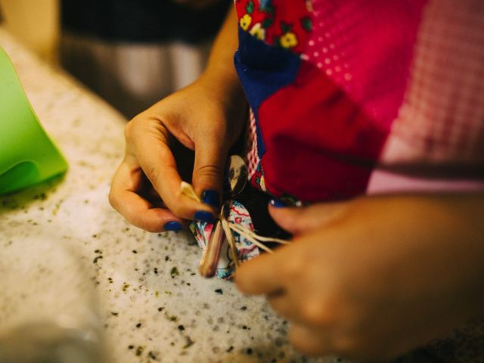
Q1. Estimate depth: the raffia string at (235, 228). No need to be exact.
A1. 28 centimetres

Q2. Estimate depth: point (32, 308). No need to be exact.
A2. 25 centimetres

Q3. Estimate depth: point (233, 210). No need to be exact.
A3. 29 centimetres

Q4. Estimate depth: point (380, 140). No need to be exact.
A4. 23 centimetres

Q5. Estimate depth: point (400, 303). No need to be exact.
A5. 21 centimetres

